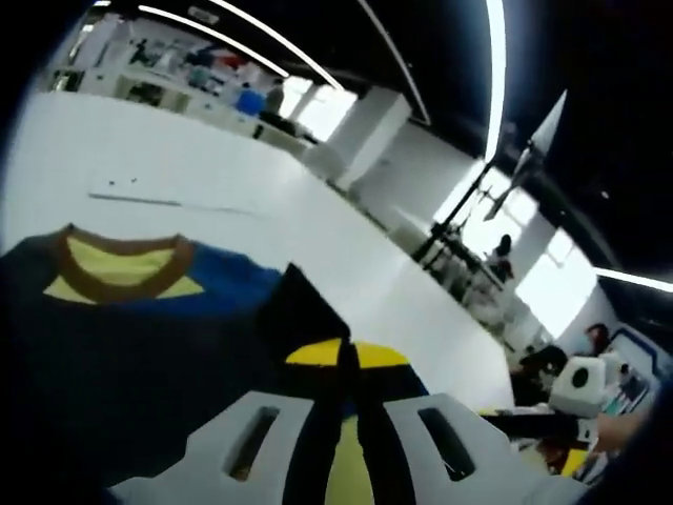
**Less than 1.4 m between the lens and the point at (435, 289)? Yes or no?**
yes

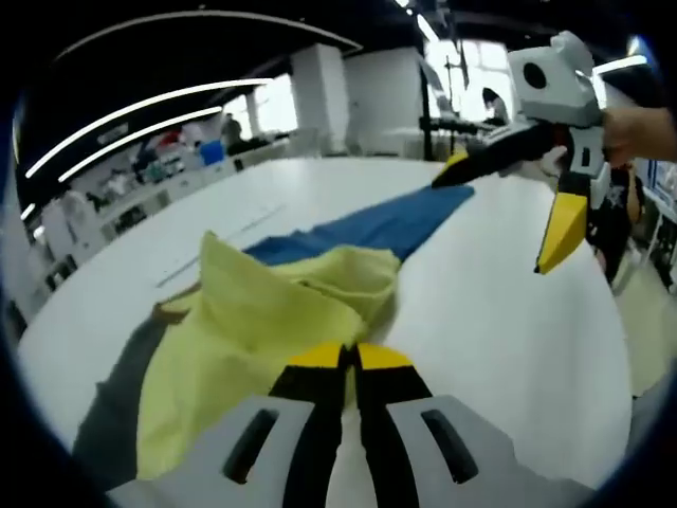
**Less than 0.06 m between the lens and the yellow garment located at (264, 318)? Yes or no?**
no

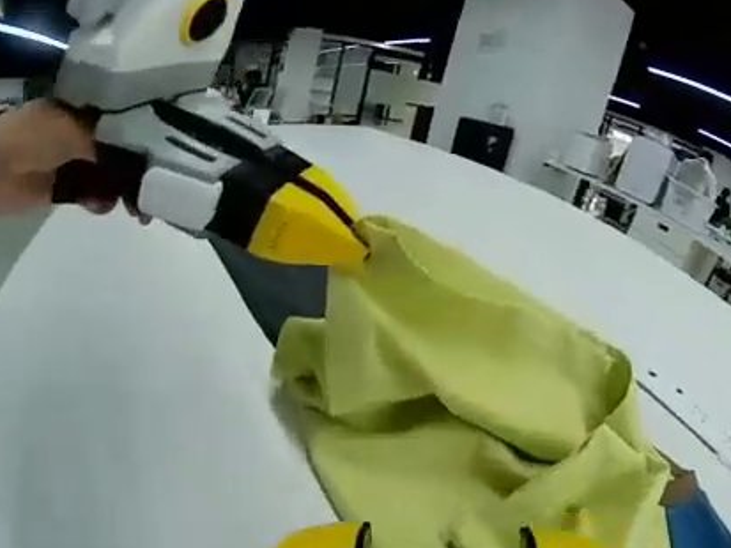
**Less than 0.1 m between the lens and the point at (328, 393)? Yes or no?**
no

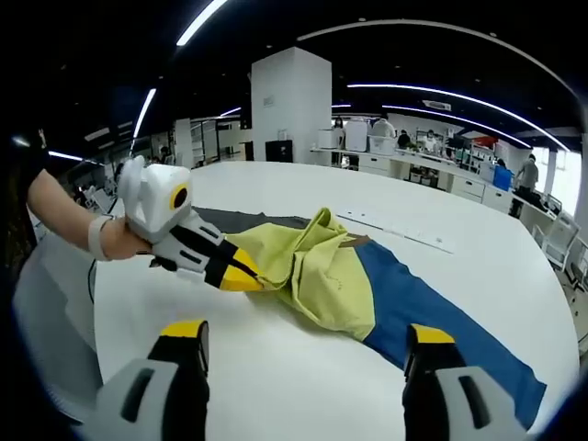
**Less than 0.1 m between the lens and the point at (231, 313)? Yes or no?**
no

